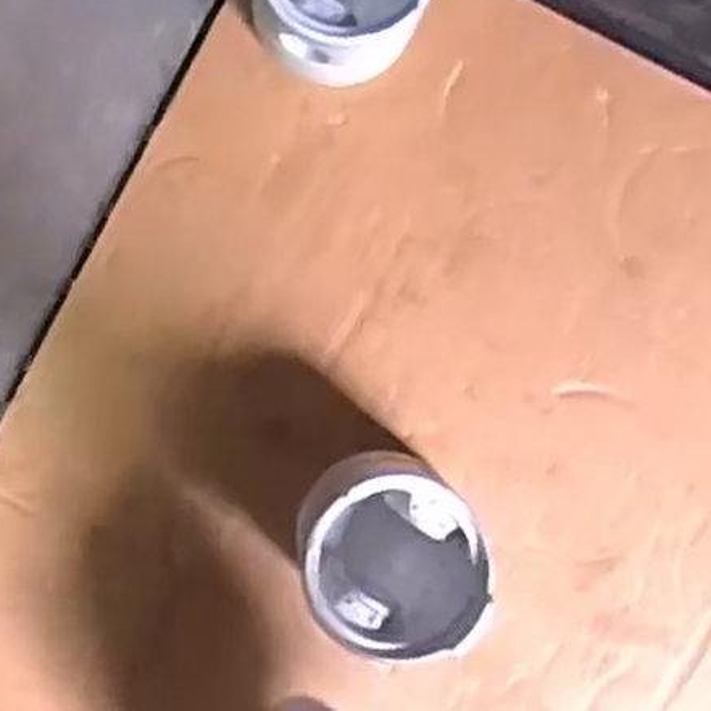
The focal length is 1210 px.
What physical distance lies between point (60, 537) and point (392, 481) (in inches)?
7.15

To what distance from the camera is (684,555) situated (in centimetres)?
63.7

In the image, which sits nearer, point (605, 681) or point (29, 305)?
point (29, 305)

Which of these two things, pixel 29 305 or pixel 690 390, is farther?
pixel 690 390

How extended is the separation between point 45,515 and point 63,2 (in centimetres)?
30.1

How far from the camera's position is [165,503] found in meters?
0.621

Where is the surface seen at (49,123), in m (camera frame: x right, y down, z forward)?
(-0.121, -0.091, 0.465)

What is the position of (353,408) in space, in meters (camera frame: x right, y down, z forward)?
(-0.001, 0.027, 0.622)

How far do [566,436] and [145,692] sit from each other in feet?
0.831

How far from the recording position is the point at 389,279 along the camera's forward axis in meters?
0.621

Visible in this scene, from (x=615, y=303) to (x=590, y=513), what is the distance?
0.108m

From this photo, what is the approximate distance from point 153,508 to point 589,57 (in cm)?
32.5

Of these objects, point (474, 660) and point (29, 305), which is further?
point (474, 660)

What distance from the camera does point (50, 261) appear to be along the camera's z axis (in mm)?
575

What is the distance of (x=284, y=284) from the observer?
0.615 meters

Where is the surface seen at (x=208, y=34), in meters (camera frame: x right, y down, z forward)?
(-0.077, -0.168, 0.619)

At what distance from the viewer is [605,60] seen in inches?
24.77

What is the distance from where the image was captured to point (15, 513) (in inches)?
24.26

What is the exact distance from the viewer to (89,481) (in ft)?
2.018

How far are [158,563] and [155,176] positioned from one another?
19.9cm

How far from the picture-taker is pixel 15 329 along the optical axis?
1.901 ft
